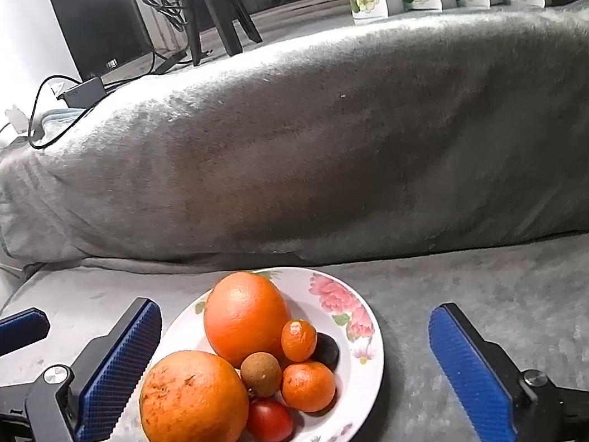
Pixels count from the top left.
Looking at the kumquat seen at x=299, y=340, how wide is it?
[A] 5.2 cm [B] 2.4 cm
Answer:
[B] 2.4 cm
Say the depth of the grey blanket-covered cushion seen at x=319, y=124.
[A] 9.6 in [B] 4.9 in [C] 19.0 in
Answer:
[A] 9.6 in
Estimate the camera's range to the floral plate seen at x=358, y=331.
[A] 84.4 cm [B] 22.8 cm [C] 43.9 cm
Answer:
[B] 22.8 cm
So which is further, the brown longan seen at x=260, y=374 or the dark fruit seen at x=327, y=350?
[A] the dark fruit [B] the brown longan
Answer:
[A] the dark fruit
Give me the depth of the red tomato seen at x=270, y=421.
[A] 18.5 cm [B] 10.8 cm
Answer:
[A] 18.5 cm
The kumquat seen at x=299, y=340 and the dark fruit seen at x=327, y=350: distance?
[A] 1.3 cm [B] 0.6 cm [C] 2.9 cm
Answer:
[C] 2.9 cm
